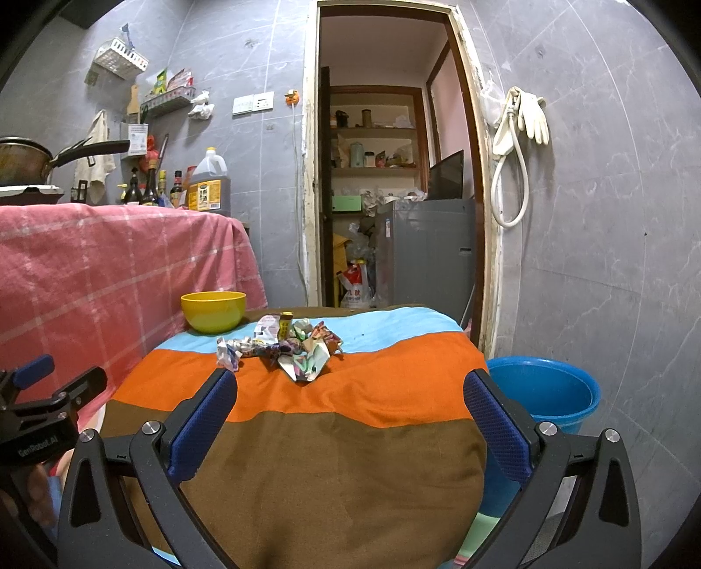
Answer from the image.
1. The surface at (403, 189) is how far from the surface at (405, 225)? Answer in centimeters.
107.1cm
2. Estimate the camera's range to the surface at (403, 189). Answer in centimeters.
218.1cm
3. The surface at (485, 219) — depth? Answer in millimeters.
960mm
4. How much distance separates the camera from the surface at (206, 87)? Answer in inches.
31.7in
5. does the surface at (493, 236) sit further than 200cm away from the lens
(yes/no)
No
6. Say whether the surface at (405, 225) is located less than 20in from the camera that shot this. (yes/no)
No
